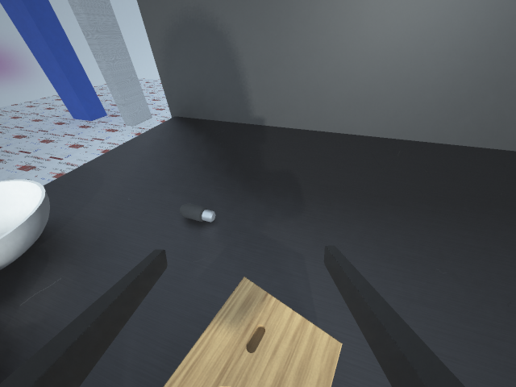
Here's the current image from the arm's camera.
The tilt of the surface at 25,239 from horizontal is 62°.
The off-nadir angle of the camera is 50°.
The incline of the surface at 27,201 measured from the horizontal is 55°.
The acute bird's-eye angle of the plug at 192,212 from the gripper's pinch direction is 19°.
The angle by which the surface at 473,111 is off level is 90°.
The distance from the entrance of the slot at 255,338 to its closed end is 5 mm.
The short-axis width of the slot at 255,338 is 6 mm.
